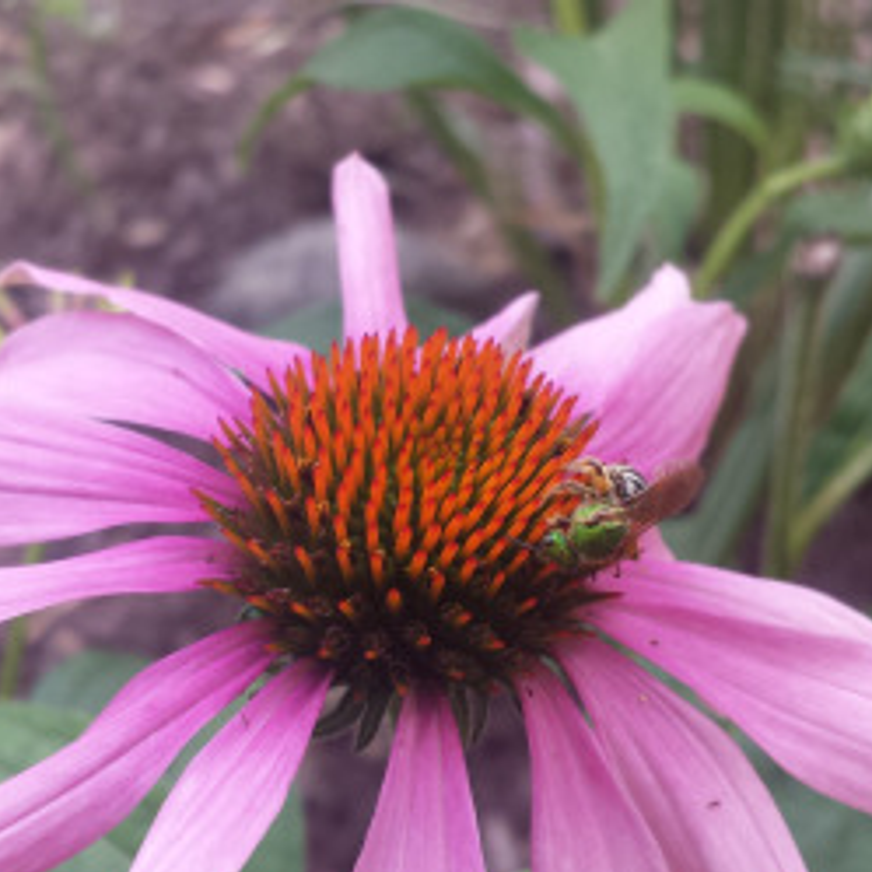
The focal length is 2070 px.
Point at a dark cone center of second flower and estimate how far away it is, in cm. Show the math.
Position in the image: (404, 516)
Endpoints: (358, 341), (457, 705)
Span in the image = √((457 - 358)² + (705 - 341)²) = 377 px
Physical span ≈ 2.9 cm
Distance = focal length · physical span / span in the image = 2070 · 2.9 / 377 = 15.9 cm
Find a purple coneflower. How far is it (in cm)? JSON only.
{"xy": [348, 621], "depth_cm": 15.4}
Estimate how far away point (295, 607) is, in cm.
15.1
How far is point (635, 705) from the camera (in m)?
0.151
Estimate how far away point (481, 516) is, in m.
0.157
